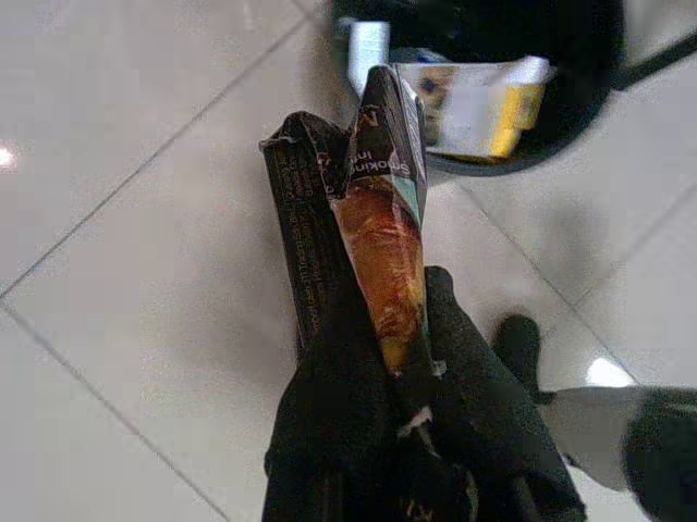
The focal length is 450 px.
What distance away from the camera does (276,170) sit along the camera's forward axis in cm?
13.9

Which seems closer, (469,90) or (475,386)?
(475,386)

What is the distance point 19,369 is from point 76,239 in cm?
18.8

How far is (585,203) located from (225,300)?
53.1cm

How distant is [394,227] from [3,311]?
0.69m

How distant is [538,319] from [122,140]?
24.88 inches

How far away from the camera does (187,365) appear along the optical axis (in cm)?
59.4

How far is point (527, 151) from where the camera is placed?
416mm

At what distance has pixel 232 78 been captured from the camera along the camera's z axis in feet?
1.95

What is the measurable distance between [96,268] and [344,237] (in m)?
0.61

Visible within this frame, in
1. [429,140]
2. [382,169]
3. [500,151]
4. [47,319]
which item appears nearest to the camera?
[382,169]

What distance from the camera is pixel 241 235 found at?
1.959 feet

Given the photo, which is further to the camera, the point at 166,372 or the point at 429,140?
the point at 166,372

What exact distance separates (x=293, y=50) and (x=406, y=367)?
620 mm

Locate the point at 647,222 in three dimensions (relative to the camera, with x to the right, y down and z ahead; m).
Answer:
(0.440, -0.060, 0.647)

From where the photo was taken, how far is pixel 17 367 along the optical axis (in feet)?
1.91

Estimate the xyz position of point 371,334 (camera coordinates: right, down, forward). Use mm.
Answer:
(3, 11, 67)

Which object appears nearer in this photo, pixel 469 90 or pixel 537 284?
pixel 469 90

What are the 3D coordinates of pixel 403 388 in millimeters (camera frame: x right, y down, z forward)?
(7, 18, 61)

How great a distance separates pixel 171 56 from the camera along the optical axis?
0.59 metres

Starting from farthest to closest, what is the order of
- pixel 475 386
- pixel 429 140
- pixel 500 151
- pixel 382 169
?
pixel 429 140 > pixel 500 151 > pixel 382 169 > pixel 475 386

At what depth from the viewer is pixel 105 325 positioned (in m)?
0.59

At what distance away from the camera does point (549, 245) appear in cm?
63.5
